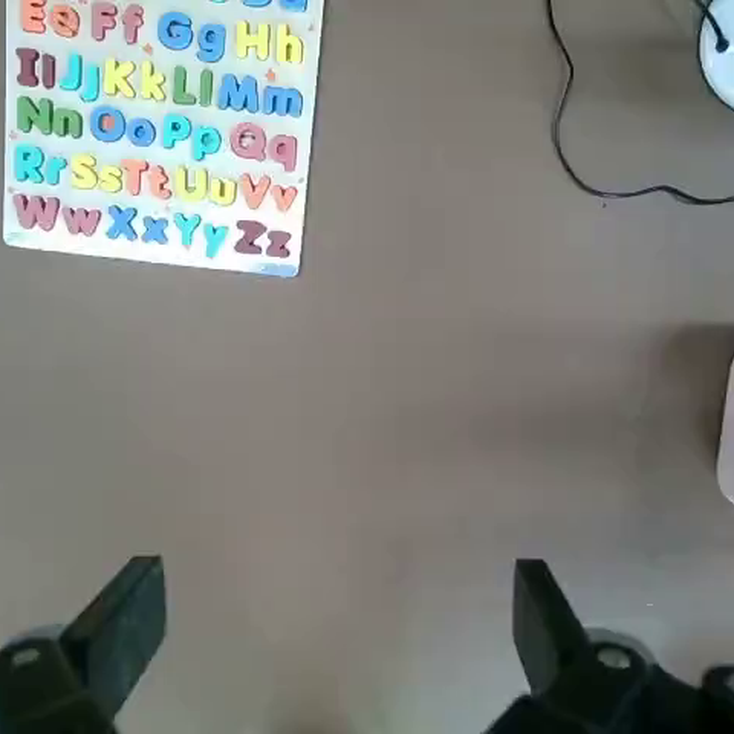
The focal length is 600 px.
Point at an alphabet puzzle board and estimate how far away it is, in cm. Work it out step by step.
Pixel: (159, 129)
Opposite edges: (6, 131), (311, 138)
Apparent size = sqrt((311 - 6)^2 + (138 - 131)^2) = 305 px
Actual size: about 29.9 cm
Depth = focal length * actual size / apparent size = 600 * 29.9 / 305 = 58.8 cm
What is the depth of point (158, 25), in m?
0.562
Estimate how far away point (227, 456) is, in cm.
64.1
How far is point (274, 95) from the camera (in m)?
0.574
